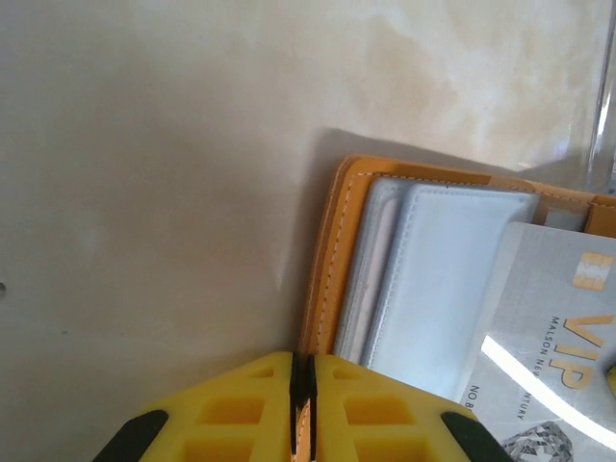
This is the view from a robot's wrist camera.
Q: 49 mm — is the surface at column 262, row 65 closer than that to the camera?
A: No.
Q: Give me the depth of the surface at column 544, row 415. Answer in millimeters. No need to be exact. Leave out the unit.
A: 121
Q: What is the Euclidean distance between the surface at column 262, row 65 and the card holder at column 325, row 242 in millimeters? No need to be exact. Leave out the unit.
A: 39
